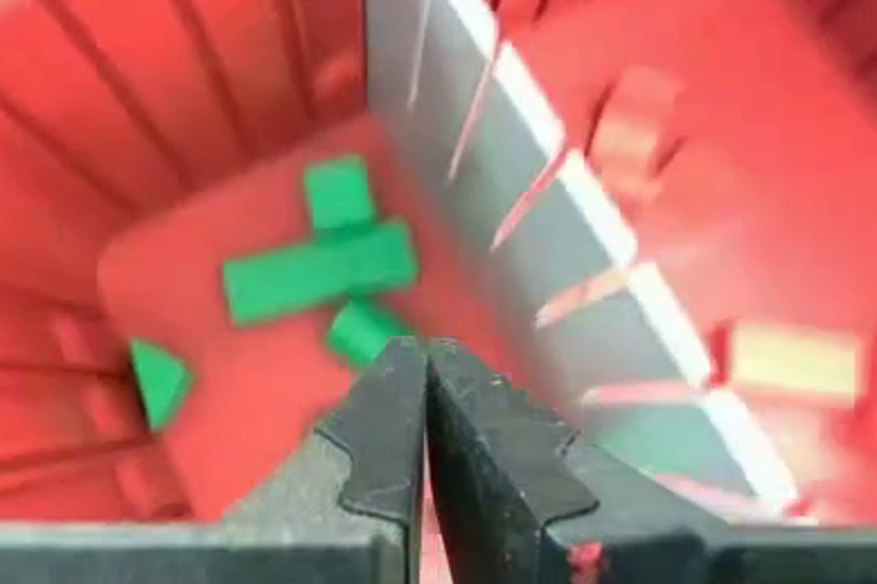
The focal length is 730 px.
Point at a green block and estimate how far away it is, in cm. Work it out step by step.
Position in the image: (337, 179)
Edges: (331, 162), (346, 225)
Span in pixels = √((346 − 331)² + (225 − 162)²) = 65 px
True span ≈ 3.1 cm
Depth = focal length × true span / span in pixels = 730 × 3.1 / 65 = 34.8 cm
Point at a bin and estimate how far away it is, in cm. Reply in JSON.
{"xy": [37, 134], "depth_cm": 25.1}
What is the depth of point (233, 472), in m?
0.347
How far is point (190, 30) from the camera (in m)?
0.244
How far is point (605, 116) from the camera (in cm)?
36.1
